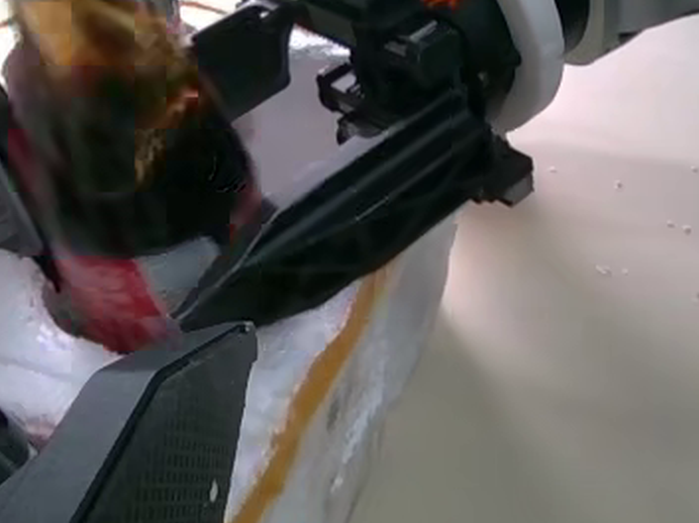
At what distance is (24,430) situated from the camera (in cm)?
14.9

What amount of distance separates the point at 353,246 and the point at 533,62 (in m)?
0.064

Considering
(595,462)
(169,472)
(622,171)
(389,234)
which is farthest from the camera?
(622,171)

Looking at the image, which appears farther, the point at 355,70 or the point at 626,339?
the point at 626,339

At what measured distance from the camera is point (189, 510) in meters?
0.081

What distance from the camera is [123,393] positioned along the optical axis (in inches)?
3.00

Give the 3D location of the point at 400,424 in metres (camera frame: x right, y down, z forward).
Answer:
(0.017, 0.053, 0.251)

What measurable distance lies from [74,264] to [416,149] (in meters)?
0.079

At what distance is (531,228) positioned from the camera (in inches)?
12.70

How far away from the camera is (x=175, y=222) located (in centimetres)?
16.6

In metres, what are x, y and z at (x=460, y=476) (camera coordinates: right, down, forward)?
(0.034, 0.066, 0.236)

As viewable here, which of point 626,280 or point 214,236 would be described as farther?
point 626,280

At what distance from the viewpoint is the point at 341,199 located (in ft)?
0.470

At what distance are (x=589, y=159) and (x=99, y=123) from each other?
0.256m

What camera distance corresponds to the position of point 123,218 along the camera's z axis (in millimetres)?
167

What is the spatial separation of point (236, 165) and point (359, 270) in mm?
42

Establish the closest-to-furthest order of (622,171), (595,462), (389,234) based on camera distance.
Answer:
(389,234)
(595,462)
(622,171)

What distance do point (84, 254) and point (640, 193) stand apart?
0.253 meters

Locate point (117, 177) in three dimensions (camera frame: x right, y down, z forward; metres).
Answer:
(-0.046, -0.017, 0.164)

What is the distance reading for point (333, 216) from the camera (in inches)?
5.59

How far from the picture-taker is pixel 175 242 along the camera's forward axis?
0.166 metres

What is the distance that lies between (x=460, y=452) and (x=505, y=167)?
10.7 cm

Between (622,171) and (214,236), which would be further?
(622,171)
